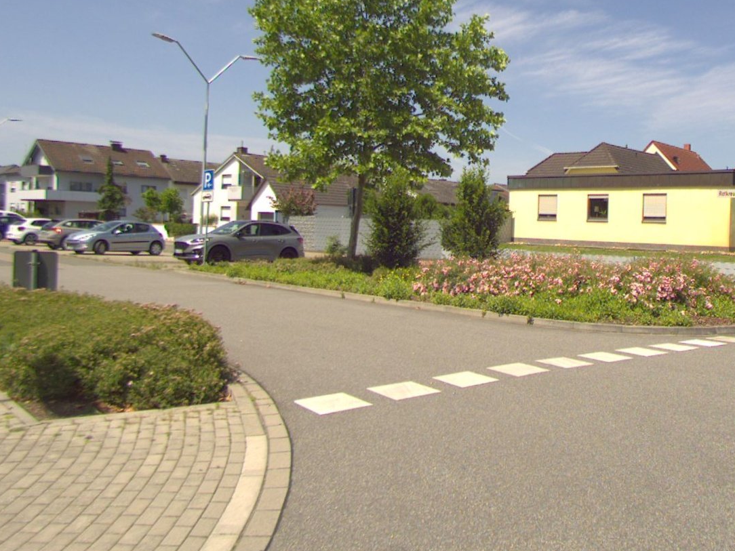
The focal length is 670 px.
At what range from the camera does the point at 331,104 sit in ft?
66.0

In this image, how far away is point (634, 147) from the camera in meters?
53.2

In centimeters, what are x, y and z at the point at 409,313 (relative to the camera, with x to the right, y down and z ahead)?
(77, 64, 1202)

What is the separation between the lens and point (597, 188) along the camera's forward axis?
31752 millimetres

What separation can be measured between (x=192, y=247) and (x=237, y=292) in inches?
337

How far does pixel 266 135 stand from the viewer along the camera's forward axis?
66.8 ft

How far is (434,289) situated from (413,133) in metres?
5.72

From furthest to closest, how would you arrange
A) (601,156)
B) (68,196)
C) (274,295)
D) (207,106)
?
(68,196), (601,156), (207,106), (274,295)

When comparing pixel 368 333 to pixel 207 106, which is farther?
pixel 207 106

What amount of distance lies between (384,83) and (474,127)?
308cm

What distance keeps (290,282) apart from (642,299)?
8607 millimetres

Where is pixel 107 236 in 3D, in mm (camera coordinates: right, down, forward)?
(-10774, -1626, 30162)

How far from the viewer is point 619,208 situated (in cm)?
3093

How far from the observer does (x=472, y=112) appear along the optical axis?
18.5m

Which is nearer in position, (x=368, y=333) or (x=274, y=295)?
(x=368, y=333)

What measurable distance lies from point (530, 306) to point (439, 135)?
1177 cm

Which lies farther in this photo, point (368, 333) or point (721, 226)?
point (721, 226)

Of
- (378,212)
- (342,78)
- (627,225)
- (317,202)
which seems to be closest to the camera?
(378,212)

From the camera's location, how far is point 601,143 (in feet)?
164

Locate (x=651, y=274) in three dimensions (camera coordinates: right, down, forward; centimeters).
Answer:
(511, 1, 1157)

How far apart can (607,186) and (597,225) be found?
1.88 meters

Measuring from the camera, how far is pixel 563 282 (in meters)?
11.8

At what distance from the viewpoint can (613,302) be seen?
10.9 m
